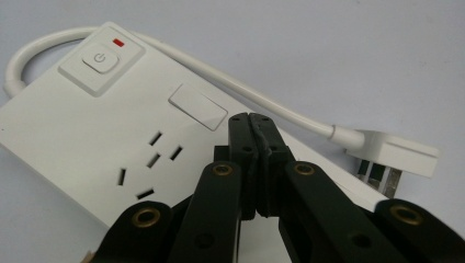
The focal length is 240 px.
### Which way, left or right, should the small blank rectangle near (197, 106) be dragged across the image to reach the power button near (100, 59)?
Left

### To end up at the small blank rectangle near (197, 106), should the plug near (396, 156) be nudged left or right?
Left

### Is the small blank rectangle near (197, 106) small enough across to fit between gripper fingers set to 0.03 meters? Return a boolean.
True

